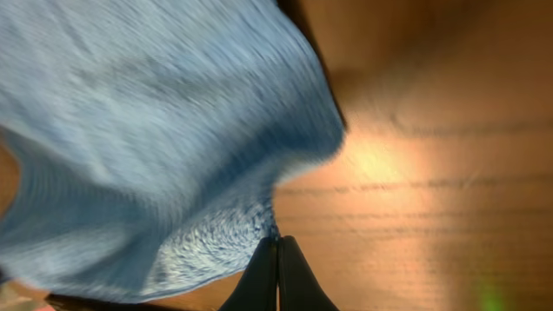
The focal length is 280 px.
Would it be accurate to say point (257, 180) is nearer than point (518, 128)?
No

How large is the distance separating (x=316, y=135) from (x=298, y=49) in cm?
3.9

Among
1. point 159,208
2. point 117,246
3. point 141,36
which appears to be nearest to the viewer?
point 141,36

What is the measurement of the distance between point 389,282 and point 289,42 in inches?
5.66

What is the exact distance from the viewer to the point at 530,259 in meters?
0.122

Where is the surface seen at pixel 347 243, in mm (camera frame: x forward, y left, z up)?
(161, -40, -50)

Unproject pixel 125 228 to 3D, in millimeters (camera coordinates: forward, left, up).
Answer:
(227, 122, -59)

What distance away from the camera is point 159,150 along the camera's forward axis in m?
0.172

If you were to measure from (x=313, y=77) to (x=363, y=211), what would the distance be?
0.073 m

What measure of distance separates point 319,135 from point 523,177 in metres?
0.079

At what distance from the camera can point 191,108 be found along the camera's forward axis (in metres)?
0.146

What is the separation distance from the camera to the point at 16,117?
0.673ft

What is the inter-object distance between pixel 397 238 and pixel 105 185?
201 millimetres

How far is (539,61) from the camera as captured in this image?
8.7cm

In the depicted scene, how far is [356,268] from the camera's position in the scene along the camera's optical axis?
16.9 centimetres

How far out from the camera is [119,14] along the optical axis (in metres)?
0.131

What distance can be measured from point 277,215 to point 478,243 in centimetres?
10.1

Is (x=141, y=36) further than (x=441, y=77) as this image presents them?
Yes

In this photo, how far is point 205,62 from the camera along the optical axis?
0.129m

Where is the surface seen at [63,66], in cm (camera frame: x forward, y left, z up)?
(16.3, 12.5, 5.2)

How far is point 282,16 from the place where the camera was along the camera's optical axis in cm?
10.8

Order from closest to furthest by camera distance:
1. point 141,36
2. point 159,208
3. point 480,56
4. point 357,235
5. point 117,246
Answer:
point 480,56 → point 141,36 → point 357,235 → point 159,208 → point 117,246
